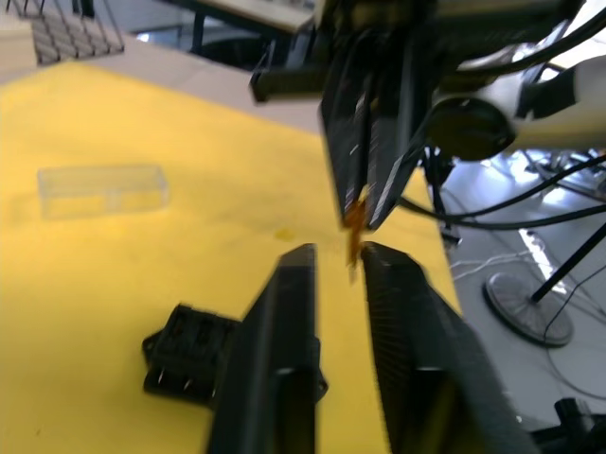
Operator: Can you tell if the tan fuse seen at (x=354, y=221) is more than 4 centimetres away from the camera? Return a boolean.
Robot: True
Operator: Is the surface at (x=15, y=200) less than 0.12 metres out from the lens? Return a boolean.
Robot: False
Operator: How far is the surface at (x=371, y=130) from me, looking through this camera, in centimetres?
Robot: 10.2 centimetres.
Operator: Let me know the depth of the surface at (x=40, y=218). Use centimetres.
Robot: 27.1 centimetres.
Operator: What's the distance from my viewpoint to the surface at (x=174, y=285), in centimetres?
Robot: 25.8 centimetres.
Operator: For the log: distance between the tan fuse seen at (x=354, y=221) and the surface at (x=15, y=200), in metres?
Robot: 0.294 metres.
